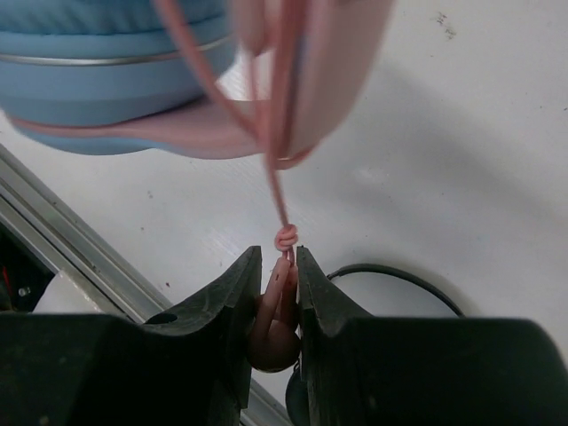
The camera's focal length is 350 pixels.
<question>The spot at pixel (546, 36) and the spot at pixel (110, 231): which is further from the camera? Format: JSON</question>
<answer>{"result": "spot at pixel (110, 231)"}</answer>
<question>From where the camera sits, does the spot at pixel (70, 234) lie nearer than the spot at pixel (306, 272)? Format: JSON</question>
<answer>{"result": false}</answer>
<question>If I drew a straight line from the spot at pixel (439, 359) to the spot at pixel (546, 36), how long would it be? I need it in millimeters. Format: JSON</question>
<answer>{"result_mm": 353}</answer>
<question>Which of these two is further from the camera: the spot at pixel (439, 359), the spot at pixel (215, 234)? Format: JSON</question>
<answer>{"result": "spot at pixel (215, 234)"}</answer>
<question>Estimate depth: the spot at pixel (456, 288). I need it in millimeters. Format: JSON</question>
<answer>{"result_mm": 310}</answer>
